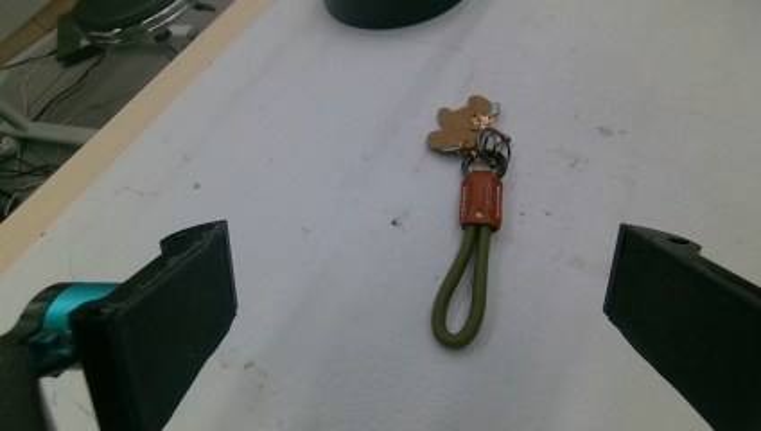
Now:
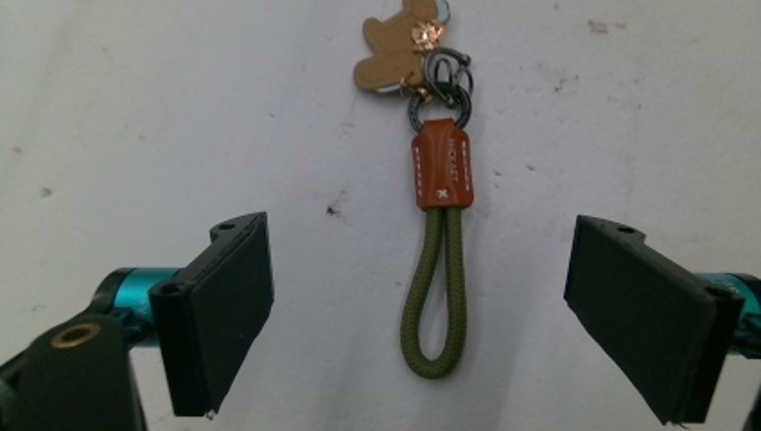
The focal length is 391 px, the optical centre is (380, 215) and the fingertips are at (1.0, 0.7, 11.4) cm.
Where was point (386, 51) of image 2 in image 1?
[452, 127]
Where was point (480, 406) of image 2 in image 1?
[488, 380]
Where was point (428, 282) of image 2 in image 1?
[459, 276]
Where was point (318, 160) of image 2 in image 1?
[391, 189]
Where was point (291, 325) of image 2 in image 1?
[349, 297]
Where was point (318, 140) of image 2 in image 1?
[394, 177]
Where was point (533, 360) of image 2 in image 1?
[536, 349]
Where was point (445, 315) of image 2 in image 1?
[469, 304]
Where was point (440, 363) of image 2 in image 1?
[459, 337]
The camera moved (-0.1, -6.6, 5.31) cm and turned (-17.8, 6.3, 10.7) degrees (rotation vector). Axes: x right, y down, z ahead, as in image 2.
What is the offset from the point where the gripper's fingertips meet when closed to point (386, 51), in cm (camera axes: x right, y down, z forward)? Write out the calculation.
Same point in image 1: (452, 127)
Lens distortion: small
With the camera's turn undone = (452, 127) rotated by (17.8, -6.3, -10.7) degrees = (383, -22)
Parallax in y = -22 - 51 = -73 px
Pixels from centre = -22 - 215 = -237 px
Depth = (focal length · move down - pixels from centre · move ahead) / parallax = (391 · (-6.6) - (-237) · 5.31) / (-73) = (-2580.6 - (-1258.47)) / (-73) = -1322.13 / (-73) = 18.1 cm
Right of the camera = (x - centre x) · depth / focal length = (386 - 380) · 18.1 / 391 = 0.3 cm
Down from the camera = (y - centre y) · depth / focal length = (51 - 215) · 18.1 / 391 = -7.6 cm
Offset = (right, down, depth) - fingertips = (0.3, -7.6, 18.1) - (1.0, 0.7, 11.4) = (-0.7, -8.3, 6.7) cm
Between the fingers? no
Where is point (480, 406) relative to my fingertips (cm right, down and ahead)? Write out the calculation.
Same point in image 1: (488, 380)
Lens distortion: small
With the camera's turn undone = (488, 380) rotated by (17.8, -6.3, -10.7) degrees = (452, 232)
Parallax in y = 232 - 406 = -174 px
Pixels from centre = 232 - 215 = 17 px
Depth = (focal length · move down - pixels from centre · move ahead) / parallax = (391 · (-6.6) - 17 · 5.31) / (-174) = (-2580.6 - 90.27) / (-174) = -2670.87 / (-174) = 15.3 cm
Right of the camera = (x - centre x) · depth / focal length = (480 - 380) · 15.3 / 391 = 3.9 cm
Down from the camera = (y - centre y) · depth / focal length = (406 - 215) · 15.3 / 391 = 7.5 cm
Offset = (right, down, depth) - fingertips = (3.9, 7.5, 15.3) - (1.0, 0.7, 11.4) = (2.9, 6.8, 3.9) cm
Between the fingers? no
